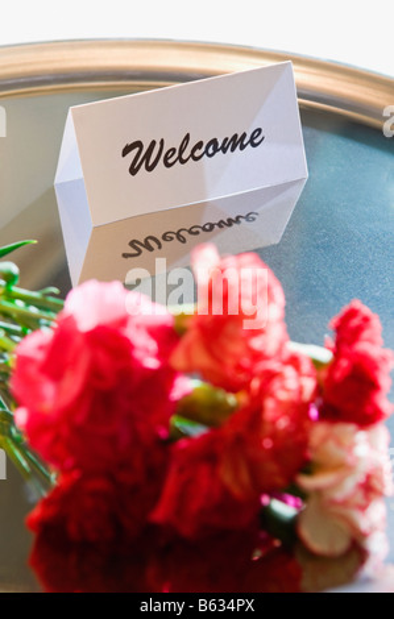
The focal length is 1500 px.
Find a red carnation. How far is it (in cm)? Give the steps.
Position in the image: (96, 379)
Opposite edges: (62, 469), (129, 293)
Size in the image = √((129 - 62)² + (469 - 293)²) = 188 px
Real size ≈ 5.2 cm
Distance from the camera = focal length × real size / size in the image = 1500 × 5.2 / 188 = 41.5 cm
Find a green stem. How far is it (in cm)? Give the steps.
Position in the image: (34, 299)
Opposite edges: (5, 290), (62, 307)
Size in the image = √((62 - 5)² + (307 - 290)²) = 59 px
Real size ≈ 2.0 cm
Distance from the camera = focal length × real size / size in the image = 1500 × 2.0 / 59 = 50.8 cm
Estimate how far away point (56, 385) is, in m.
0.411
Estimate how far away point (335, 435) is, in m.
0.426
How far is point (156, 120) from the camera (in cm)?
65.4
